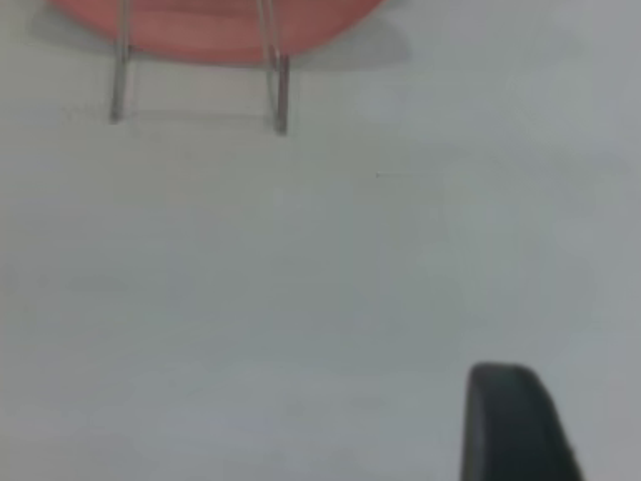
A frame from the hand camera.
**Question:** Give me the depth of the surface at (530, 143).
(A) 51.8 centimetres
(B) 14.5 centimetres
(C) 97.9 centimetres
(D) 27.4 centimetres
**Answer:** (A)

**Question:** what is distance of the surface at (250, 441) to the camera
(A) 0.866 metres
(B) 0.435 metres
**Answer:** (B)

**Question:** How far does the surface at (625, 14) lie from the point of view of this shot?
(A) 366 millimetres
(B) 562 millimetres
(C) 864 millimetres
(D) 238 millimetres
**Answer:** (B)

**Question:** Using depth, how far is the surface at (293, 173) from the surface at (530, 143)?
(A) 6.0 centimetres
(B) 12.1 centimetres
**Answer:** (B)

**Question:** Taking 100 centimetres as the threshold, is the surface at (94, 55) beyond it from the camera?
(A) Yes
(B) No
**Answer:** (B)

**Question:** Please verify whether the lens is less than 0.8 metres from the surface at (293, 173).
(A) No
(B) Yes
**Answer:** (B)

